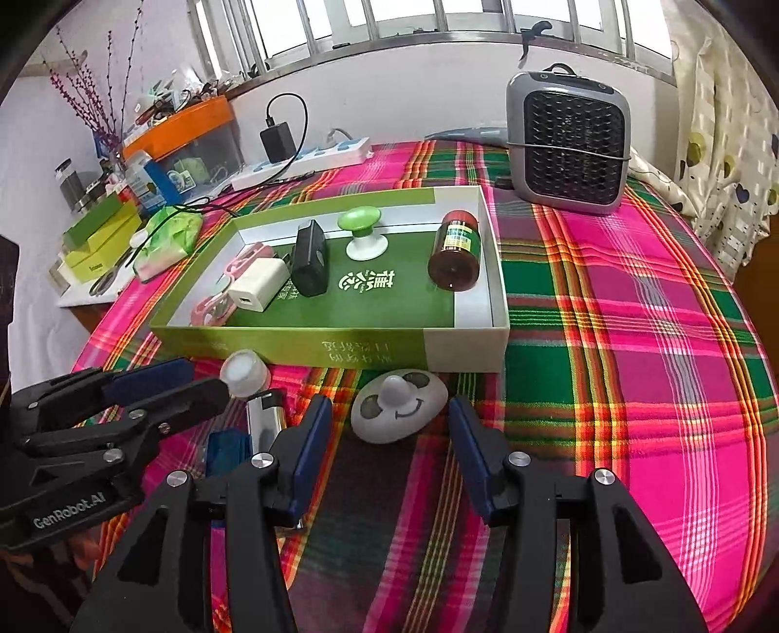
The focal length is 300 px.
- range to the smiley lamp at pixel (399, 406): 12 centimeters
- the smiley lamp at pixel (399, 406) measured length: 4 centimeters
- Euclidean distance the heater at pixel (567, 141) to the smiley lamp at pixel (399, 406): 25 centimeters
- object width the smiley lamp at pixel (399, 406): 3 centimeters
